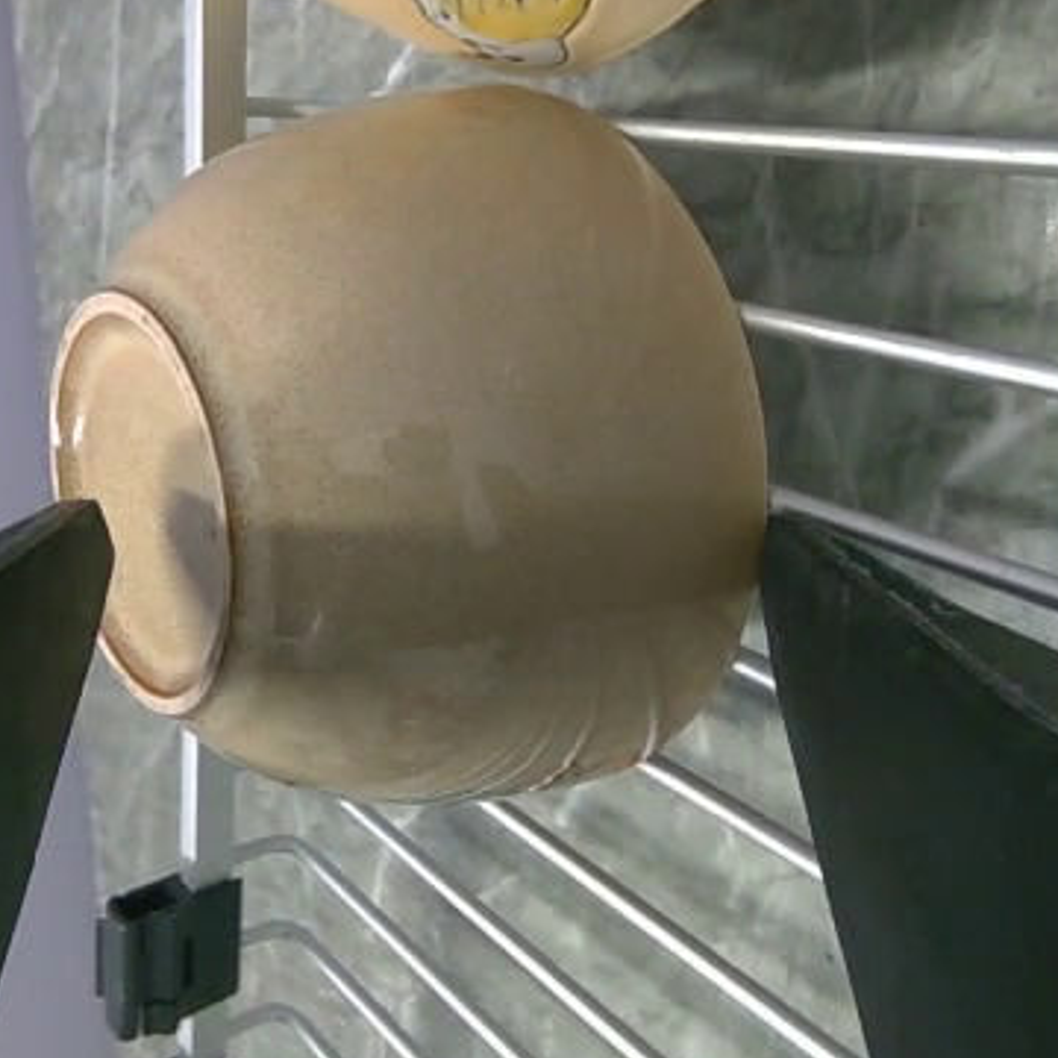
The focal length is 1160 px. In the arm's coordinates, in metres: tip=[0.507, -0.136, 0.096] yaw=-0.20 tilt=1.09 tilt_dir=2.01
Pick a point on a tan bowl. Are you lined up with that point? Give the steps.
Tan bowl: at (407, 412)
Going straight down, the gripper lands at: (432, 534)
Offset right in the image ≈ 0.012 m, after correcting for the viewing angle (in raw pixels, the point is left of the landing spot)
Offset up in the image ≈ 0.018 m
Image right, in the arm's axes = (cos(yaw), sin(yaw)) = (cos(-0.20), sin(-0.20)) = (0.980, -0.199)
Image up, in the arm's axes = (-sin(yaw), cos(yaw)) = (0.199, 0.980)
Move = offset right * image right + offset up * image up = 0.012 * (0.980, -0.199) + 0.018 * (0.199, 0.980) = (0.015, 0.015) m
Target = tip + move = (0.507, -0.136) + (0.015, 0.015) = (0.522, -0.121) m
Length of the move = sqrt(0.015^2 + 0.015^2) = 0.021 m
Lined up (within 0.02 m)? 0.021 >= 0.02, so no
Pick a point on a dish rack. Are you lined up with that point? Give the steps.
Dish rack: at (218, 110)
Going straight down, the gripper lands at: (432, 534)
Offset right in the image ≈ -0.080 m
Offset up in the image ≈ 0.064 m
Image right, in the arm's axes = (cos(yaw), sin(yaw)) = (cos(-0.20), sin(-0.20)) = (0.980, -0.199)
Image up, in the arm's axes = (-sin(yaw), cos(yaw)) = (0.199, 0.980)
Move = offset right * image right + offset up * image up = -0.080 * (0.980, -0.199) + 0.064 * (0.199, 0.980) = (-0.066, 0.079) m
Target = tip + move = (0.507, -0.136) + (-0.066, 0.079) = (0.441, -0.057) m
Length of the move = sqrt((-0.066)^2 + 0.079^2) = 0.103 m
Lined up (within 0.02 m)? 0.103 >= 0.02, so no
